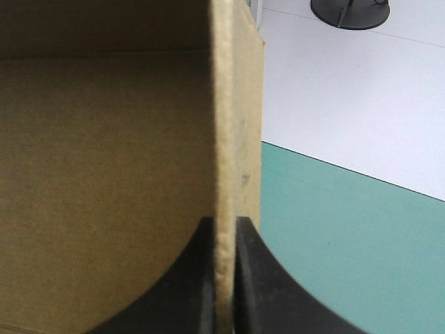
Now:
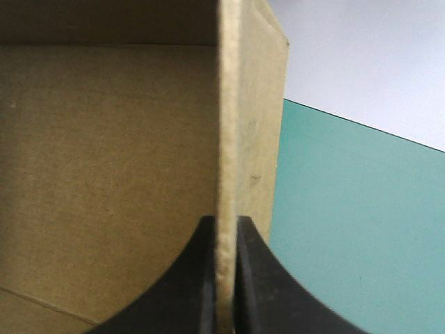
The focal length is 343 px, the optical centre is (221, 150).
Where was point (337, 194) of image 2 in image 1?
[263, 207]
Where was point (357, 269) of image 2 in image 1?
hidden
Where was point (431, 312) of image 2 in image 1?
[339, 301]
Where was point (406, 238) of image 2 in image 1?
[318, 241]
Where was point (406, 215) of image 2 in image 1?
[318, 222]
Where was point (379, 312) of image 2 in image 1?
hidden
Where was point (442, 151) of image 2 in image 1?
[346, 168]
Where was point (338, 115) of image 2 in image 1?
[263, 141]
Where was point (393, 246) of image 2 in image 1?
[308, 248]
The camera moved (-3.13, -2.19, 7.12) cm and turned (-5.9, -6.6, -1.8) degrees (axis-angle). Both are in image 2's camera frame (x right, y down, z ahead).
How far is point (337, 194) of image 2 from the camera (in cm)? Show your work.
Match in image 1: (263, 207)
Lens distortion: small
Without the rotation = (263, 207) rotated by (5.9, 6.6, 1.8) degrees = (302, 174)
Shift in x = 302 - 337 = -35 px
Pixels from centre = 302 - 221 = 81 px
Depth = (focal length · move right - pixels from centre · move ahead) / shift = (343 · (-3.13) - 81 · 7.12) / (-35) = (-1073.59 - 576.72) / (-35) = -1650.31 / (-35) = 47.2 cm
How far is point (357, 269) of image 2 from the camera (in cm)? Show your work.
Match in image 1: hidden, so can't triangulate
Depth ≈ 41.8 cm
